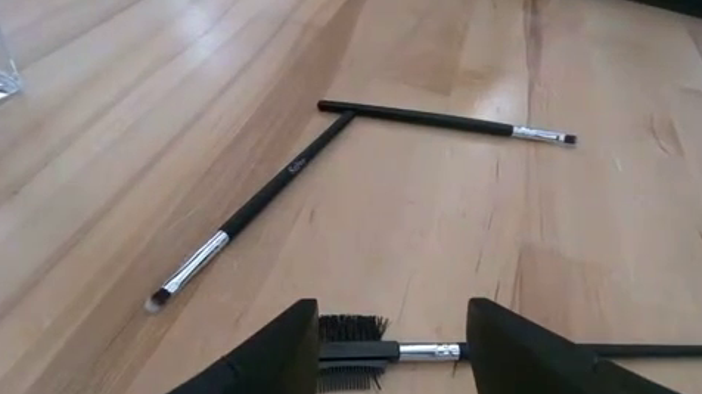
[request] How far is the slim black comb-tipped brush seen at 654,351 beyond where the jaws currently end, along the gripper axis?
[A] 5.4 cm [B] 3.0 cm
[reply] [A] 5.4 cm
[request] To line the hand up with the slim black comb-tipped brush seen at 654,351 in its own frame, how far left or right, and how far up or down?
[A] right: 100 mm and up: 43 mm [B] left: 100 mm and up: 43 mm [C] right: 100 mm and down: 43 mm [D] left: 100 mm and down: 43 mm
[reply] [C] right: 100 mm and down: 43 mm
